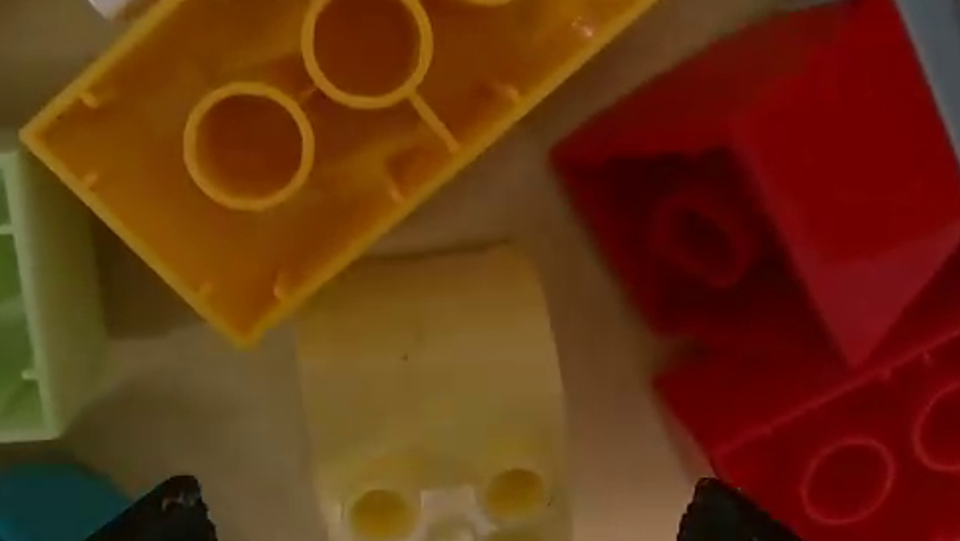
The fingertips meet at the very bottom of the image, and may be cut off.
Measured at the fingertips, my distance to the orange block @ (367,42) is 5.8 cm.
Along the gripper's own axes, the pale yellow block @ (434,434) is offset from the fingertips by 0.1 cm left, 0.9 cm up and 0.6 cm forward.
